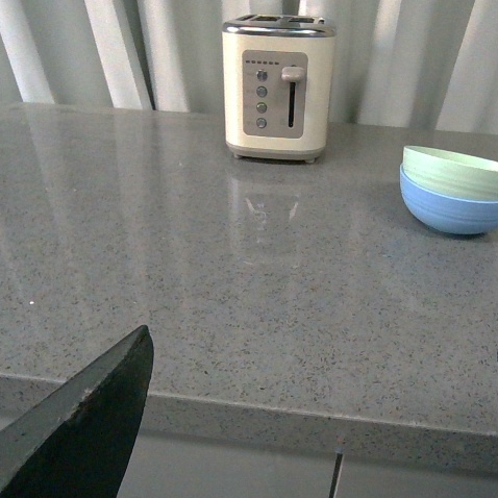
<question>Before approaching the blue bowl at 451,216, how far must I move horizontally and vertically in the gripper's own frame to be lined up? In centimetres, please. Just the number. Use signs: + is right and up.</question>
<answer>[15.8, -10.2]</answer>
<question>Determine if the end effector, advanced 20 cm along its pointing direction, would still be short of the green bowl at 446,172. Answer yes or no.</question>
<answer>Yes.</answer>
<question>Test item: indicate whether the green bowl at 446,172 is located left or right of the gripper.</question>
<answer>right</answer>
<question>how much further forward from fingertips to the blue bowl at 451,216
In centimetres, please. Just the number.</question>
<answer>29.5</answer>
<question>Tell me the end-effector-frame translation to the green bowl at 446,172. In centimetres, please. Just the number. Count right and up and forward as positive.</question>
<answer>[14.5, -5.9, 29.9]</answer>
